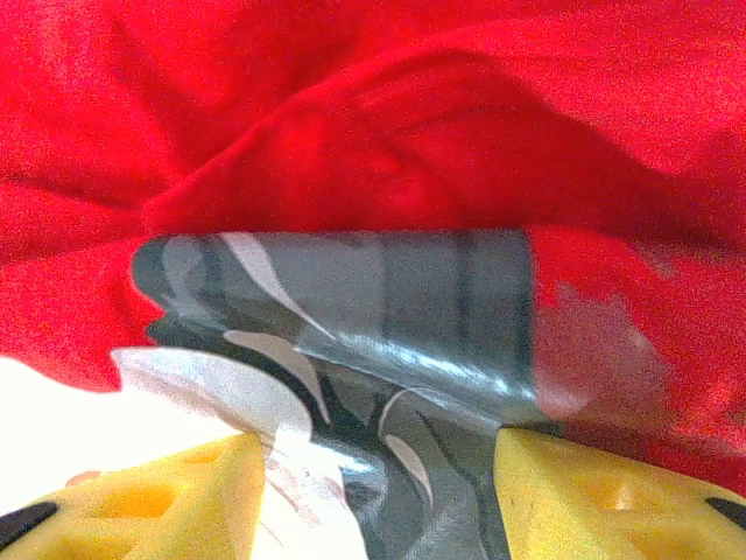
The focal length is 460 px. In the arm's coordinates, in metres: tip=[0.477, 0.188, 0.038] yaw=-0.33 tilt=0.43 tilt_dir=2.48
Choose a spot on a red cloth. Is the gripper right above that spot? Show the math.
Red cloth: at (353, 146)
Going straight down, the gripper lands at: (379, 452)
Error right in the image ~ -0.009 m
Error up in the image ~ 0.060 m
Image right, in the arm's axes = (cos(yaw), sin(yaw)) = (cos(-0.33), sin(-0.33)) = (0.946, -0.324)
Image up, in the arm's axes = (-sin(yaw), cos(yaw)) = (0.324, 0.946)
Move = error right * image right + error up * image up = -0.009 * (0.946, -0.324) + 0.060 * (0.324, 0.946) = (0.011, 0.060) m
Target = tip + move = (0.477, 0.188) + (0.011, 0.060) = (0.488, 0.248) m
Distance to move = sqrt(0.011**2 + 0.060**2) = 0.061 m
Lined up (within 0.02 m)? 0.061 >= 0.02, so no
